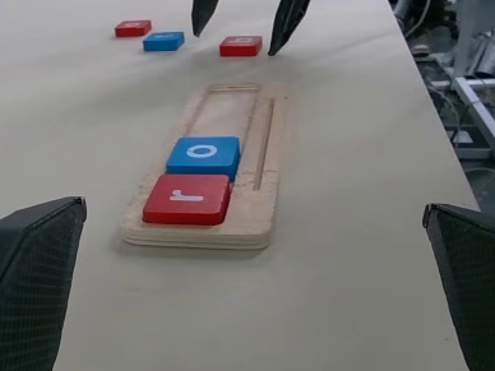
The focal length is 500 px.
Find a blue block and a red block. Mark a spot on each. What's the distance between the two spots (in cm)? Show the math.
Blue block: pixel (198, 154), depth ≈ 22.9 cm
Red block: pixel (184, 199), depth ≈ 19.9 cm
Offset across the image ≈ 2.0 cm
Depth offset = 22.9 - 19.9 = 3.0 cm
Straight-line distance = √(offset across the image² + depth offset²) = √(2.0² + 3.0²) = 3.6 cm
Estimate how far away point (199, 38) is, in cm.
44.6
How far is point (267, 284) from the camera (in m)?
0.17
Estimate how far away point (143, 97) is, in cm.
33.4
